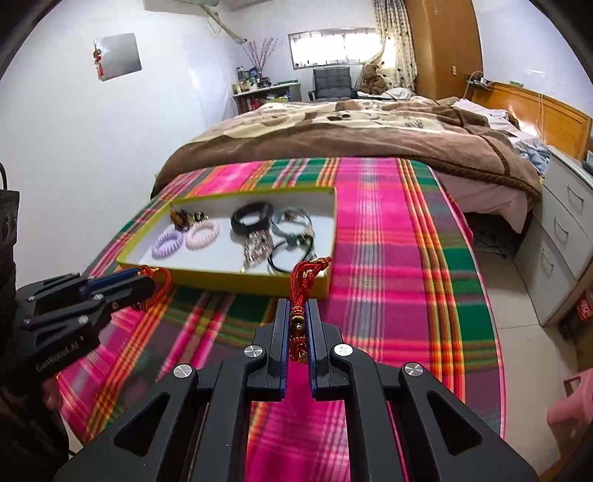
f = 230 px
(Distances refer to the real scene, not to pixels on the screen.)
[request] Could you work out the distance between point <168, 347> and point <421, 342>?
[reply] roughly 224 millimetres
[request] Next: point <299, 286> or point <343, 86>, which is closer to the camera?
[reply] It looks like point <299, 286> is nearer.
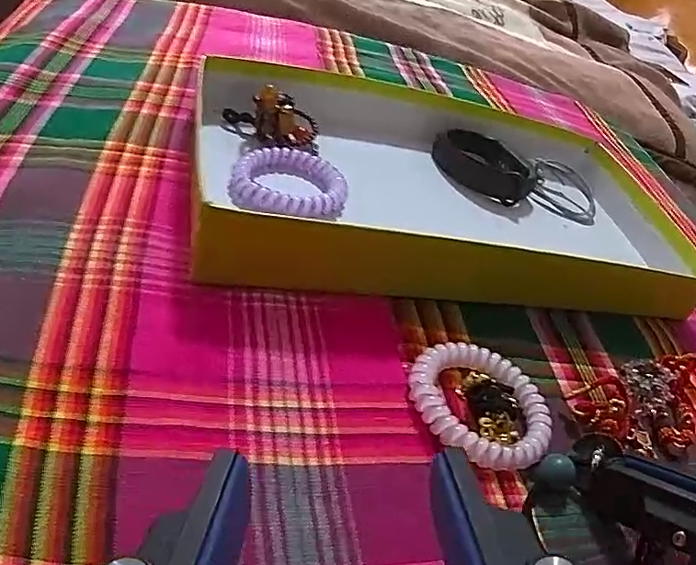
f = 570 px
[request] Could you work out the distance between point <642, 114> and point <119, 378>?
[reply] roughly 1078 millimetres
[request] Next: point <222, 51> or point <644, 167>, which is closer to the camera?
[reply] It looks like point <222, 51> is nearer.
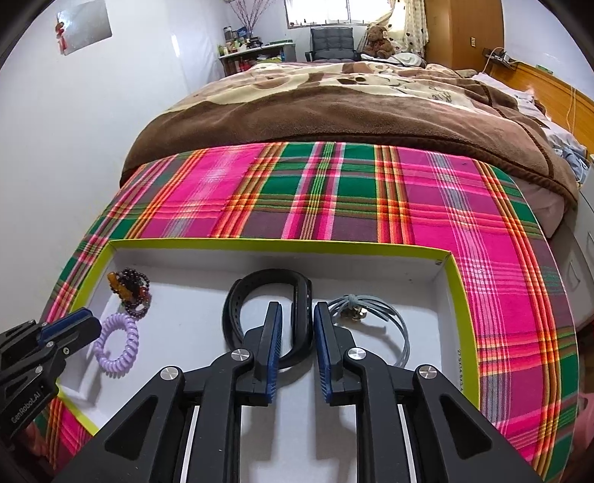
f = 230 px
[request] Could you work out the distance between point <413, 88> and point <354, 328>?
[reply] roughly 989 millimetres
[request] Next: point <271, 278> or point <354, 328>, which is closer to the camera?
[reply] It looks like point <354, 328> is nearer.
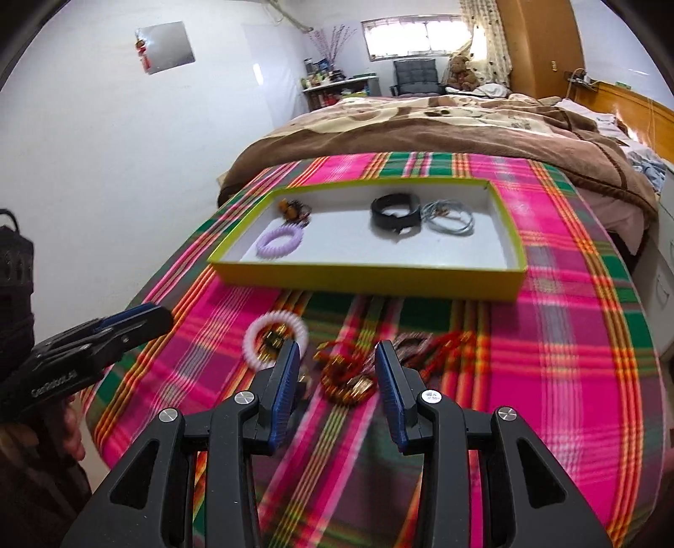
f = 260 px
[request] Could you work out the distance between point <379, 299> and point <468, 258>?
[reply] roughly 89 millimetres
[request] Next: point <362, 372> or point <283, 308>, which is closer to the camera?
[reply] It looks like point <362, 372> is nearer.
